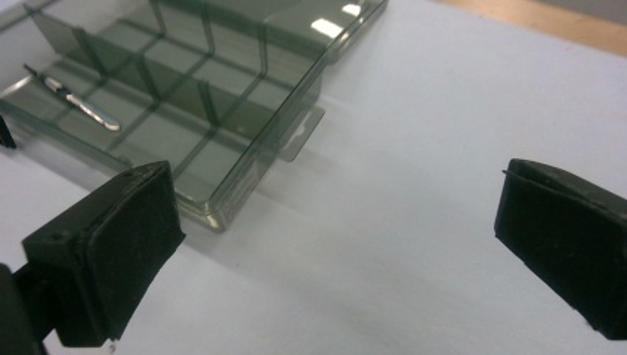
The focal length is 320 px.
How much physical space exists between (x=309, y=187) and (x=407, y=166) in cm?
6.6

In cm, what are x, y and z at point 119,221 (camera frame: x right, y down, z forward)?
(-3.8, 0.9, 6.2)

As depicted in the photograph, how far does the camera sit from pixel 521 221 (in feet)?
0.259

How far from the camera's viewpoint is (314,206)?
0.193m

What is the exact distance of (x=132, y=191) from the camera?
0.067m

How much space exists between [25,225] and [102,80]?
0.113 meters

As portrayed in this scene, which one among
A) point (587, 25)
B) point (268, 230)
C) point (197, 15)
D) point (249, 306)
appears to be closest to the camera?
point (249, 306)

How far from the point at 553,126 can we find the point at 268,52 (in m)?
0.215

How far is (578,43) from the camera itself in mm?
304

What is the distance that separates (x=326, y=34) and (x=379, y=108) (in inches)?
3.50

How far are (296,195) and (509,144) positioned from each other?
6.03 inches

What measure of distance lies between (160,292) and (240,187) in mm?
67

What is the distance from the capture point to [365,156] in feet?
0.700

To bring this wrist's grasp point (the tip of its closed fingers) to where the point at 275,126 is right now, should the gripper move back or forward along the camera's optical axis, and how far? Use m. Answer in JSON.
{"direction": "forward", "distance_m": 0.063}

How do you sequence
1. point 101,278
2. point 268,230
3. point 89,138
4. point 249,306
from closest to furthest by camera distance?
point 101,278 < point 249,306 < point 268,230 < point 89,138

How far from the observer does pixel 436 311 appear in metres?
0.163

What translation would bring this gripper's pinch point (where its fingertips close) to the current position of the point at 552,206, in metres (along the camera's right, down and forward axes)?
(0.045, 0.000, -0.041)

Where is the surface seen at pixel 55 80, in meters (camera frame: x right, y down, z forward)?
(-0.187, -0.070, 0.231)

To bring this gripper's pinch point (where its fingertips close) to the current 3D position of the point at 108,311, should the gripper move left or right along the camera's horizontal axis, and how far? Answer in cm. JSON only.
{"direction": "left", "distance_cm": 4.6}

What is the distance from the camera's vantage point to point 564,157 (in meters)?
0.218

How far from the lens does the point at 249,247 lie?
177 millimetres

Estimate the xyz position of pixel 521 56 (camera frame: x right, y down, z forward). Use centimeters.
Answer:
(17.9, -10.3, 27.4)

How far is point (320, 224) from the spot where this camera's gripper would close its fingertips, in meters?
0.077

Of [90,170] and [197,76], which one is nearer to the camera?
[90,170]

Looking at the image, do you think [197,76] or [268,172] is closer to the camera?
[268,172]

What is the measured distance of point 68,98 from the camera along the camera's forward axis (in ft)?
0.728

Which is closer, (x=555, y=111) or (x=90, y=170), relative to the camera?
(x=90, y=170)
